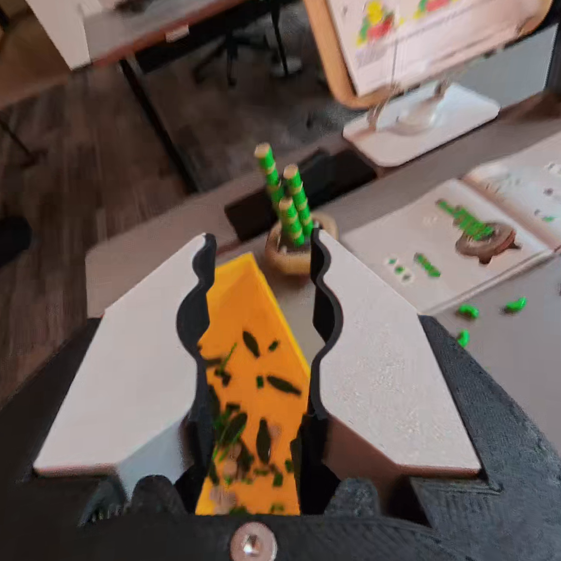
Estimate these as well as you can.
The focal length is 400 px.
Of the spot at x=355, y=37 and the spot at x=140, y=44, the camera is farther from the spot at x=140, y=44.
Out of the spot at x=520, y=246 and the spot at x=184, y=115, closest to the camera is the spot at x=520, y=246.
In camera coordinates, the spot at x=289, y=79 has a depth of 2.564 meters.
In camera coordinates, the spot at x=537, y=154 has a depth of 0.587 meters.
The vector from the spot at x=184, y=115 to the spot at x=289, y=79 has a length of 0.742 meters.
